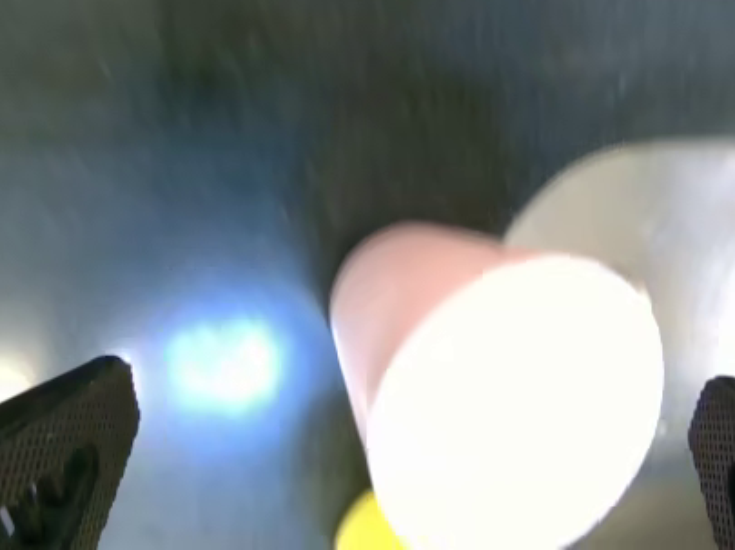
Q: Estimate the camera's range to the pink cup @ x=496, y=378. Tell me briefly.
A: Roughly 12.4 centimetres from the viewpoint.
Q: Is the gripper lined up with the pink cup @ x=496, y=378 to within 1 centimetre? Write 1 for yes and 0 for no.
A: 0
